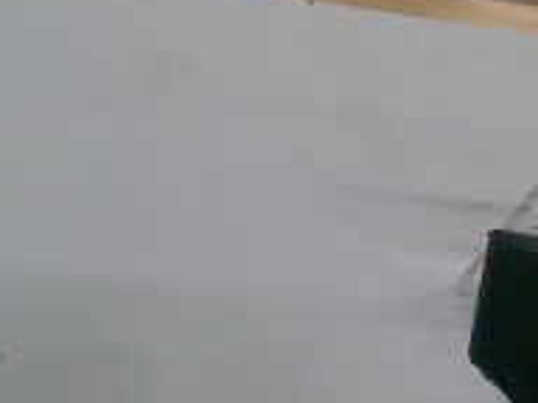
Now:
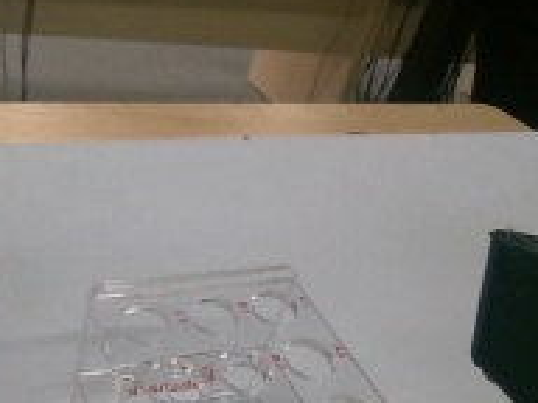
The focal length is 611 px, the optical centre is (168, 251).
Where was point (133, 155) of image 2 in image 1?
[468, 38]
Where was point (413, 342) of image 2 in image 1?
out of view
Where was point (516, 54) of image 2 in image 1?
out of view
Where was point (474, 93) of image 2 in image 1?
out of view
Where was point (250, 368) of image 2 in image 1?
out of view
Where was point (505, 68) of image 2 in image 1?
out of view
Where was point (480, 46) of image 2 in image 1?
out of view
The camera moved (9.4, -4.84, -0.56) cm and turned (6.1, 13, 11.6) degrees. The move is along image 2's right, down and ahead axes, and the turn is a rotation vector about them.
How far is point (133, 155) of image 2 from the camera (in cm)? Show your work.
Same point in image 1: (468, 38)
Lens distortion: small
Without the rotation = (468, 38) rotated by (-6.1, -13, -11.6) degrees = (268, 84)
Shift in x = 268 - 133 = 135 px
Pixels from centre = 268 - 168 = 100 px
Depth = (focal length · move right - pixels from centre · move ahead) / shift = (611 · 9.4 - 100 · (-0.56)) / 135 = (5743.4 - (-56)) / 135 = 5799.4 / 135 = 43.0 cm
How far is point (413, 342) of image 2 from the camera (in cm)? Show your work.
Same point in image 1: out of view, so can't triangulate
Estimated depth ≈ 32.0 cm
